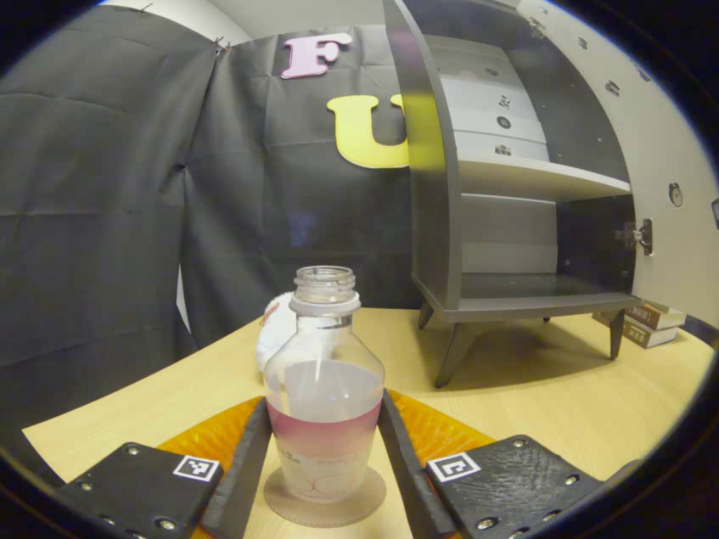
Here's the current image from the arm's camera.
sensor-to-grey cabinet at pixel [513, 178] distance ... 13.7in
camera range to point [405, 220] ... 29.1in
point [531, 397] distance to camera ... 10.8in
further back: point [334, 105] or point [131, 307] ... Point [334, 105]
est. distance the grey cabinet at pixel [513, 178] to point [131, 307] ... 38.0in
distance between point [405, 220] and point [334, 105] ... 19.1in
